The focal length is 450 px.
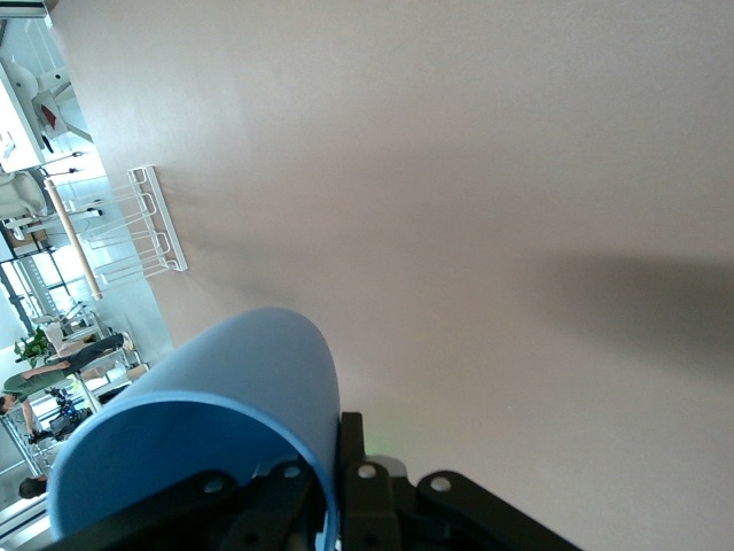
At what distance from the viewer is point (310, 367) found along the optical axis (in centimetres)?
15.6

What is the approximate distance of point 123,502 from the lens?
14.8 centimetres

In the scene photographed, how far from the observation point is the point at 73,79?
105.8 centimetres

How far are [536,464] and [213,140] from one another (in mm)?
603

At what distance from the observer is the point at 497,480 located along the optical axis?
1.615ft

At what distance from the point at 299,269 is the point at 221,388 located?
0.52 m

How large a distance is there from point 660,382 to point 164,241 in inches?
38.41

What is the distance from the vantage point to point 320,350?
0.591ft

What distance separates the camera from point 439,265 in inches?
16.99

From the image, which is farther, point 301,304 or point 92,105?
point 92,105

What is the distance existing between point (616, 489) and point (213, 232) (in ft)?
2.29

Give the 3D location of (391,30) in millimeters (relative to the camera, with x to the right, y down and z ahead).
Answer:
(18, -207, 369)

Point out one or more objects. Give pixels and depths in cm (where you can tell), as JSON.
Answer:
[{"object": "cup", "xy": [229, 392], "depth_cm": 11.4}, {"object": "rack", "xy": [138, 230]}]

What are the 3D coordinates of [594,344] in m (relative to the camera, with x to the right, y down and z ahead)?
(0.175, 0.053, 0.345)

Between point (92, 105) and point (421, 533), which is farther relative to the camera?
point (92, 105)

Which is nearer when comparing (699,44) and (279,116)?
(699,44)

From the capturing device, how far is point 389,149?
1.383 ft

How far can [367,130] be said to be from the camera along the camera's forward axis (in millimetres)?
432
